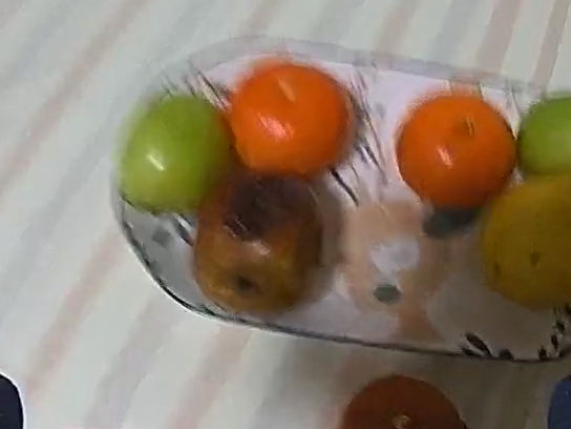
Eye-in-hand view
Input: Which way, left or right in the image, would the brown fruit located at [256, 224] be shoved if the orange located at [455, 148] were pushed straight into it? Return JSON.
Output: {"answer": "left"}
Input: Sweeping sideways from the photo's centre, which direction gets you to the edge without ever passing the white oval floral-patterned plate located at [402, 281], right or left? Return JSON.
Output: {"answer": "left"}
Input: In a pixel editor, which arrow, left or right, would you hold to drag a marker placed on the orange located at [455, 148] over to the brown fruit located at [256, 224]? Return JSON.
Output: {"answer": "left"}
